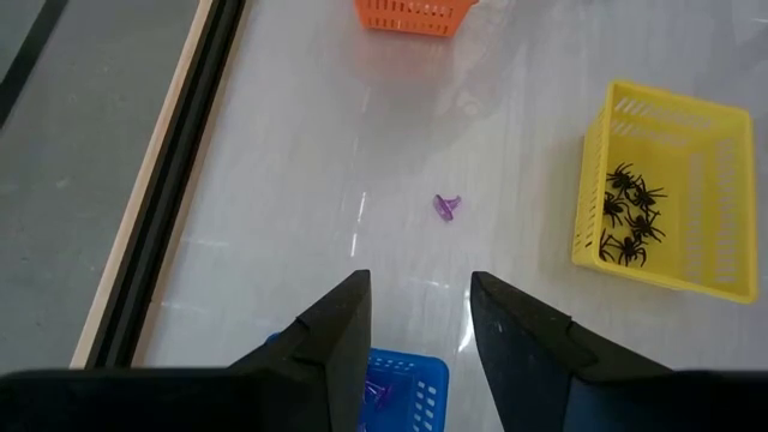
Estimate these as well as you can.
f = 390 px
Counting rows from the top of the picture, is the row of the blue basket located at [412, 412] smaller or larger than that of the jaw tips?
Larger

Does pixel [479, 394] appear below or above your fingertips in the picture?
Below

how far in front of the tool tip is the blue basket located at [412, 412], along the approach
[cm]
11.2 centimetres

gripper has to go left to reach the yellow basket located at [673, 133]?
Nope

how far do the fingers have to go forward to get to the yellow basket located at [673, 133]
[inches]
9.2 inches

